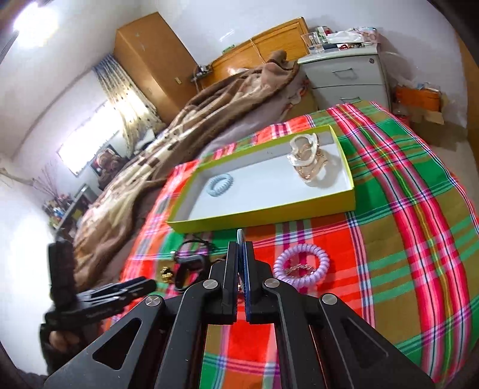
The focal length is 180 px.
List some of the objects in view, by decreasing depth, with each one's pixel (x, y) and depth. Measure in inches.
- patterned curtain: [138, 115], 84.2 in
- brown blanket: [104, 229], 27.7 in
- gray drawer cabinet: [353, 75], 21.1 in
- blue spiral hair tie: [218, 184], 13.6 in
- yellow and white box: [265, 188], 10.7 in
- small gold hair clip: [166, 275], 9.5 in
- purple spiral hair tie: [315, 276], 5.5 in

